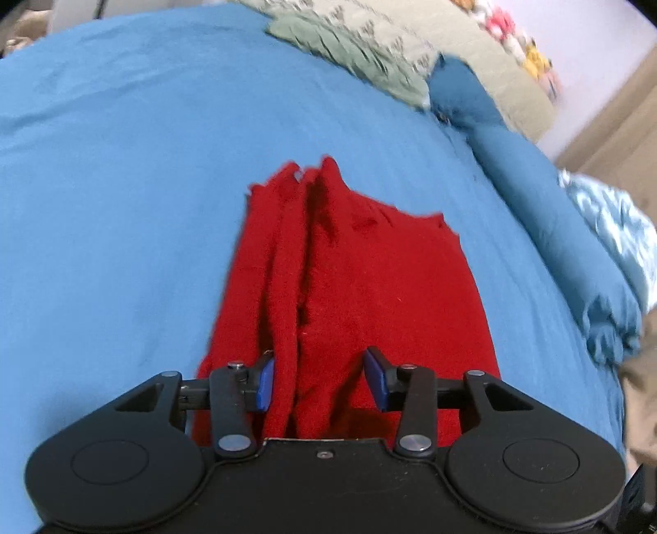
### Depth to the spot at pixel (386, 67), please.
86.3 cm

### Is the spot at pixel (300, 200) at less than 50 cm from the camera? True or false?
true

### Relative to the camera, is the spot at pixel (170, 156) farther off than the spot at pixel (423, 126)? True or false?
false

### What's the z-distance of the spot at pixel (179, 339) from the camera?
15.5 cm

### In this picture, how far from the camera is the spot at pixel (488, 254)?
47.5 cm

### How much distance separates the camera from the spot at pixel (519, 69)?
103.0 cm

### How far is it from the spot at pixel (170, 156) over to the spot at pixel (519, 69)?
173.1 cm

